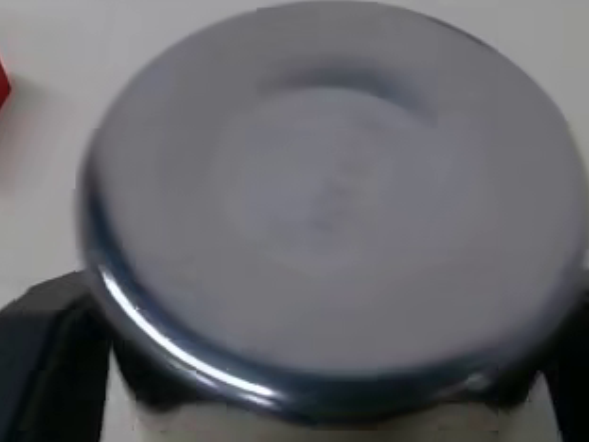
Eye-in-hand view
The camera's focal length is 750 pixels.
[INFO] the point at <574, 246> distance from the point at <384, 208> (cm): 1.9
[INFO] d(the shiny silver metal tumbler at <333, 240>, the point at <270, 165>) (cm): 1.0
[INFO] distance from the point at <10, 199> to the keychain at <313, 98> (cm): no keychain in this image
[INFO] the point at <527, 348> z-depth (cm): 6.8
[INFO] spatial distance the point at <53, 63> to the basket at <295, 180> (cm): can't see any basket
